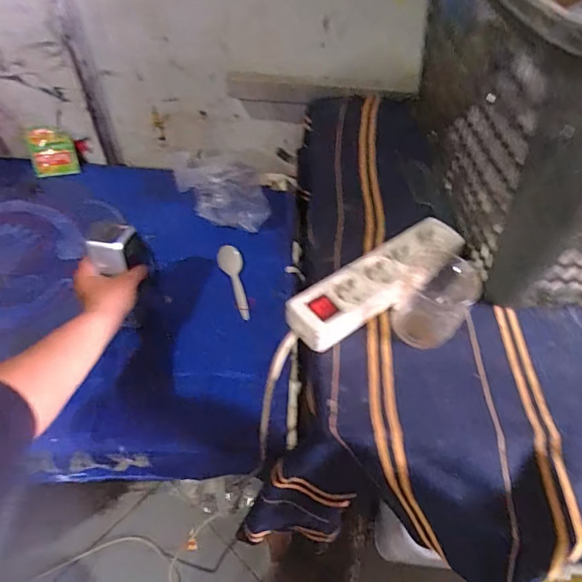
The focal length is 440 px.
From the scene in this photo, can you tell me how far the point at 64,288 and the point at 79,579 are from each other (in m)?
0.82

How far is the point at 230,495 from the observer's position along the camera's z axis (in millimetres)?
1164

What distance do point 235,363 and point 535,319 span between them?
396 millimetres

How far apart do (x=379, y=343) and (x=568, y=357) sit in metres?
0.21

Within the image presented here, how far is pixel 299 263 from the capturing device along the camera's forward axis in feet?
2.55

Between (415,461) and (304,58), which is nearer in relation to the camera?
(415,461)

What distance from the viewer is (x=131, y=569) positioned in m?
1.12

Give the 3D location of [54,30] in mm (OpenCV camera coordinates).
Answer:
(-373, -413, 728)

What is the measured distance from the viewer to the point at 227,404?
23.83 inches

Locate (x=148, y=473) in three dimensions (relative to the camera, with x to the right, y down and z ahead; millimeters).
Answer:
(-189, 243, 604)

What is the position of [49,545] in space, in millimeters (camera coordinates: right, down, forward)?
(-582, 614, 1109)

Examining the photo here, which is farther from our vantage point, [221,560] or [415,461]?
[221,560]

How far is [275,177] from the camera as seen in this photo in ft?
2.93

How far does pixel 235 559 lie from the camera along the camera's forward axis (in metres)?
1.14

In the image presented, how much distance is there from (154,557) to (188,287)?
813 mm

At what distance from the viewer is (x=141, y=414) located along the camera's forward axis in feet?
1.90

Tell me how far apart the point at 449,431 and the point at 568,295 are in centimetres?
20.5

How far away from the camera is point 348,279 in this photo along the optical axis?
0.48 m

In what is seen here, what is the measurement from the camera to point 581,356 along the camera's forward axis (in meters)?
0.47

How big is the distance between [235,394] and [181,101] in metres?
0.56

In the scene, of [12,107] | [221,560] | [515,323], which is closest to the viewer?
[515,323]

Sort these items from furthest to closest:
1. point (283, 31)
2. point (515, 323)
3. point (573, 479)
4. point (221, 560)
point (221, 560), point (283, 31), point (515, 323), point (573, 479)
